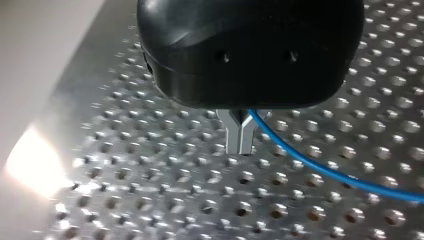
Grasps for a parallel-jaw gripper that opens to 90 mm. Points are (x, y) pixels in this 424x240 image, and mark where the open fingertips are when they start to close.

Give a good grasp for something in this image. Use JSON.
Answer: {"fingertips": [[258, 135], [370, 186]]}

